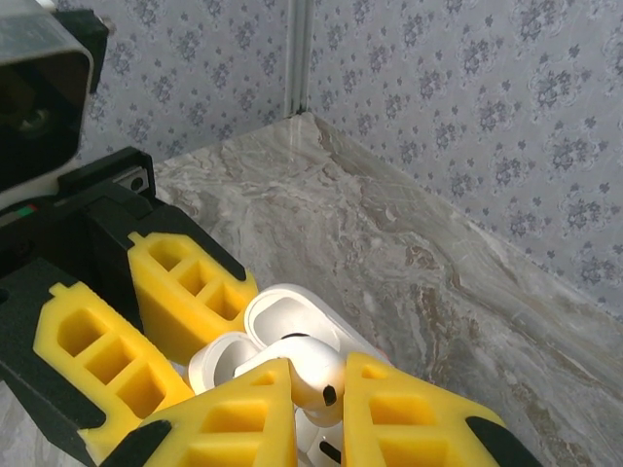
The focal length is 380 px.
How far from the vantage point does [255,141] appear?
74.7 centimetres

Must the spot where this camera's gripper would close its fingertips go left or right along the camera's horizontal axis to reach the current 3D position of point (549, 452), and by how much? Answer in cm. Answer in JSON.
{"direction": "right", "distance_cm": 24.5}

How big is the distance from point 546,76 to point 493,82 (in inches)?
2.78

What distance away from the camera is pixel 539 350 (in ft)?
1.556

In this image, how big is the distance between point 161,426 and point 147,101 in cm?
71.3

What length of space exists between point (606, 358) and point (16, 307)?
601 mm

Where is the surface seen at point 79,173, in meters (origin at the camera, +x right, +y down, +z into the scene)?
(-0.083, -0.022, 0.135)

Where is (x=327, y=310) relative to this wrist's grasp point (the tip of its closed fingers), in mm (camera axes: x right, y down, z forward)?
(3, -14, 15)

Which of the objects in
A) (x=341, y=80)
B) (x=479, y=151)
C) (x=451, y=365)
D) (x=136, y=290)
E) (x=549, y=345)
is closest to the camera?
(x=136, y=290)

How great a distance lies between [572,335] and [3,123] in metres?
0.602

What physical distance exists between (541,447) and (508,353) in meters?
0.105

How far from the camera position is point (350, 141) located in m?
0.776

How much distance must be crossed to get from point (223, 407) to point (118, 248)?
72 mm

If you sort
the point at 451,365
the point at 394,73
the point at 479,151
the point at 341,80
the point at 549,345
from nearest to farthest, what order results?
1. the point at 451,365
2. the point at 549,345
3. the point at 479,151
4. the point at 394,73
5. the point at 341,80

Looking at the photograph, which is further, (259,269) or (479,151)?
(479,151)

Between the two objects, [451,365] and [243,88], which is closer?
[451,365]

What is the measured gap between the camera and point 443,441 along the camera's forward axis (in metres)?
0.058

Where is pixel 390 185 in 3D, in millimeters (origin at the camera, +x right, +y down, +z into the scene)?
(141, -88, 687)

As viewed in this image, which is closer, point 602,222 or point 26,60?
point 26,60

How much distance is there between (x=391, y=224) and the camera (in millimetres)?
614

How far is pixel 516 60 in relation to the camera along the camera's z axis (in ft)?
1.646

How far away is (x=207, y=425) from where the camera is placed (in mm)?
69

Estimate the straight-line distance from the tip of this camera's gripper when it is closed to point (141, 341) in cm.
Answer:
5.0

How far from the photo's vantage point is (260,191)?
644mm

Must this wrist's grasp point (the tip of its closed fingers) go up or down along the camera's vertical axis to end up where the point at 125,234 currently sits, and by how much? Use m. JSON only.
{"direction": "up", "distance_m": 0.035}

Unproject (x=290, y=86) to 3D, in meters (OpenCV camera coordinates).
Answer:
(-0.050, -0.331, 0.849)

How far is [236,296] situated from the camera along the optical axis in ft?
0.418
